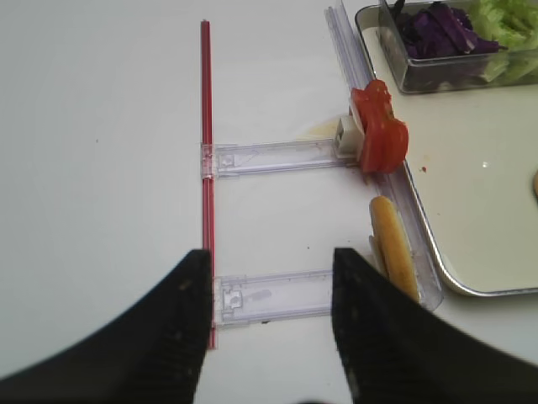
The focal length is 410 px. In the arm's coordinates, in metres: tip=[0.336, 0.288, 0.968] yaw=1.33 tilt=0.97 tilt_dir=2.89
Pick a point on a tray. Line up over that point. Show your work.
Tray: pixel (473, 162)
Going straight down, the gripper lands at: (266, 388)
Error right in the picture ~ 0.204 m
Error up in the picture ~ 0.195 m
Picture right, in the arm's axes = (cos(yaw), sin(yaw)) = (cos(1.33), sin(1.33)) = (0.238, 0.971)
Picture up, in the arm's axes = (-sin(yaw), cos(yaw)) = (-0.971, 0.238)
Move = error right * picture right + error up * picture up = 0.204 * (0.238, 0.971) + 0.195 * (-0.971, 0.238) = (-0.141, 0.244) m
Goal = tip + move = (0.336, 0.288) + (-0.141, 0.244) = (0.195, 0.532) m
Length of the move = sqrt((-0.141)**2 + 0.244**2) = 0.282 m
Lined up before the move (within 0.02 m)? 0.282 >= 0.02, so no
